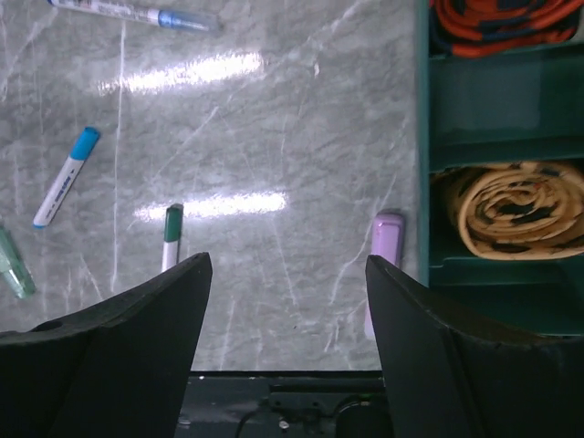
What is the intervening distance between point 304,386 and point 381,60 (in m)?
0.315

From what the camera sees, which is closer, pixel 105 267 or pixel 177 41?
pixel 177 41

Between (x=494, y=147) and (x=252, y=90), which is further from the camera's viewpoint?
(x=252, y=90)

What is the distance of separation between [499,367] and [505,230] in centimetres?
21.3

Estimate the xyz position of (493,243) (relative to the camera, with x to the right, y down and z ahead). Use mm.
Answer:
(123, 16, 226)

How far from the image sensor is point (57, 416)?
0.061 metres

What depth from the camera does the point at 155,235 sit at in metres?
0.338

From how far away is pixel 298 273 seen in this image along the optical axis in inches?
12.85

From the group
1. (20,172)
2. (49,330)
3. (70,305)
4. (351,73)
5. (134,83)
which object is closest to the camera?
(49,330)

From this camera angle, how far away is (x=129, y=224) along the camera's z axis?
0.339 m

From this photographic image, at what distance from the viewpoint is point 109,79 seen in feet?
0.961

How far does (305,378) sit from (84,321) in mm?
328

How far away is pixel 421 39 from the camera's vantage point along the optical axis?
174 millimetres

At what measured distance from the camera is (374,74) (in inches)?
10.20

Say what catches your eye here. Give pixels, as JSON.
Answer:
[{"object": "pink eraser", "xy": [385, 255]}]

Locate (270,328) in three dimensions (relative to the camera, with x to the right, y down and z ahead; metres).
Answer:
(-0.028, 0.110, 0.354)

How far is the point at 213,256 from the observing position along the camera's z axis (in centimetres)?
33.6
